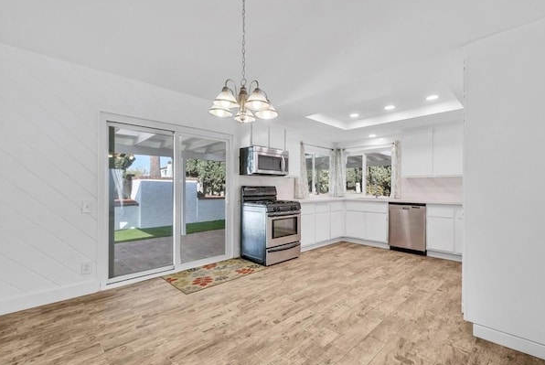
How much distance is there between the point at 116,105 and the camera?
308 centimetres

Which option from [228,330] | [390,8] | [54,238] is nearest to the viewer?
[390,8]

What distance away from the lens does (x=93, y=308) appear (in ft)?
8.33

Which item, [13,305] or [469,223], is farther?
[13,305]

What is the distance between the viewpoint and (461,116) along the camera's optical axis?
3926 millimetres

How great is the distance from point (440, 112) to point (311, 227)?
9.27ft

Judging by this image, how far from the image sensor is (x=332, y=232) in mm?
5252

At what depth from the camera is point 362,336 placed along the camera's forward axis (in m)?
1.99

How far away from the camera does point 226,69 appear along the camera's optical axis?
285 cm

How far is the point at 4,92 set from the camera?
2468 mm

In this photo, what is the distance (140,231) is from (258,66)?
252 centimetres

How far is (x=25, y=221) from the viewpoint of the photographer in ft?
8.35

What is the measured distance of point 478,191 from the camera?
1.98 meters

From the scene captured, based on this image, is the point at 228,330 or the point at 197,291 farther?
the point at 197,291

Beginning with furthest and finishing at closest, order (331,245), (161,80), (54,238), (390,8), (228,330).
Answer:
1. (331,245)
2. (161,80)
3. (54,238)
4. (228,330)
5. (390,8)

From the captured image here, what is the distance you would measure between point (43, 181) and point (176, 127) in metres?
1.55

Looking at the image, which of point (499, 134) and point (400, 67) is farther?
point (400, 67)

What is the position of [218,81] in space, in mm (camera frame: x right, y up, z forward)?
(-657, 1227, 3158)

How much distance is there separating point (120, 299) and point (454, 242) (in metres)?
4.70

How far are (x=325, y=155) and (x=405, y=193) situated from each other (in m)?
1.99

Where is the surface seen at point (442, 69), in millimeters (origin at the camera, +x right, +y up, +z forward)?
(1686, 1115, 2491)

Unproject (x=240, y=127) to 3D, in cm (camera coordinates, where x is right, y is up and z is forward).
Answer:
(-54, 92, 434)

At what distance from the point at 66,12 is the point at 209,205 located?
267 cm
